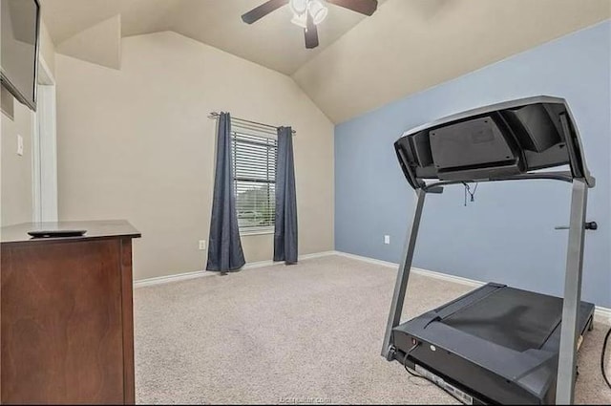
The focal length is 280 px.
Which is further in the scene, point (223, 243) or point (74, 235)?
point (223, 243)

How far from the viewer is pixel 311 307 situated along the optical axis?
239 centimetres

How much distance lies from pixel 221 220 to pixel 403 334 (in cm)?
253

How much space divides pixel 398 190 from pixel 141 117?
3.19m

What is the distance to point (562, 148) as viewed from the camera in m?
1.00

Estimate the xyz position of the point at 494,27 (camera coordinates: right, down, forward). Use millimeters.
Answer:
(1731, -1613, 2592)

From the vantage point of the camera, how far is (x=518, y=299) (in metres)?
2.08

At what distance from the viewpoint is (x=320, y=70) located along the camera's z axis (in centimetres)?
398

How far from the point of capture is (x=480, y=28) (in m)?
2.65

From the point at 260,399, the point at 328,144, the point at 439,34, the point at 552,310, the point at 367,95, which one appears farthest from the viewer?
the point at 328,144

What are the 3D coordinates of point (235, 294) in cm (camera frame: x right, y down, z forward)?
(-67, 88, 271)

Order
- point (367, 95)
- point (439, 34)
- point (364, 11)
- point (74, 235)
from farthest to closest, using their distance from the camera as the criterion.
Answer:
point (367, 95)
point (439, 34)
point (364, 11)
point (74, 235)

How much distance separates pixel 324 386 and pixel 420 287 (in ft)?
7.29

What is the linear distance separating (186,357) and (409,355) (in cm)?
120

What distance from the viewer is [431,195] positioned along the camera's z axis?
3.37m

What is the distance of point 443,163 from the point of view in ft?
4.02

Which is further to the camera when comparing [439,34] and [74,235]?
[439,34]

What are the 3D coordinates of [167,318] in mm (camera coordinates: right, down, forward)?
(-1049, 879, 2146)

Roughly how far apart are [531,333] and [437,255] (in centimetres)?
191

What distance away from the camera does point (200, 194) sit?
3.42m

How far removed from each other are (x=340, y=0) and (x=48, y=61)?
8.07 feet

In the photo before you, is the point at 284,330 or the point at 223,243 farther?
the point at 223,243

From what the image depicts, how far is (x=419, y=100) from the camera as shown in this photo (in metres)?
3.55
